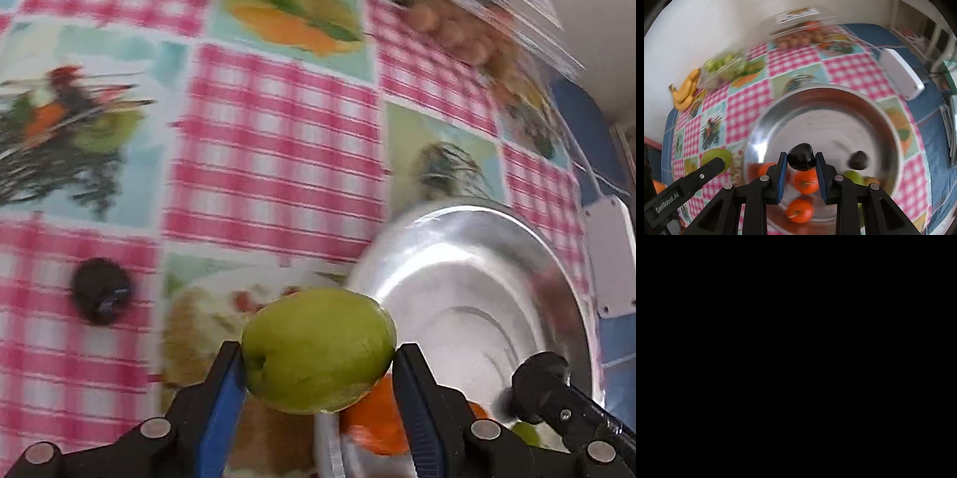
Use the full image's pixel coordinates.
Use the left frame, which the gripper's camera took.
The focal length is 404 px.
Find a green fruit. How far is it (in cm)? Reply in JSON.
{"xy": [319, 348], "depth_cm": 9.6}
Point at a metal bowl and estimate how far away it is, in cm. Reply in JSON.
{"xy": [473, 257], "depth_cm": 24.7}
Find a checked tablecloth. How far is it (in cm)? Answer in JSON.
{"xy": [270, 151], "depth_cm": 21.0}
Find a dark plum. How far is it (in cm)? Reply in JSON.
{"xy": [102, 290], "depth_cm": 13.9}
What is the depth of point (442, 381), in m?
0.22
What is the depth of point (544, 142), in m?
0.34
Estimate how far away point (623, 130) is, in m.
0.50
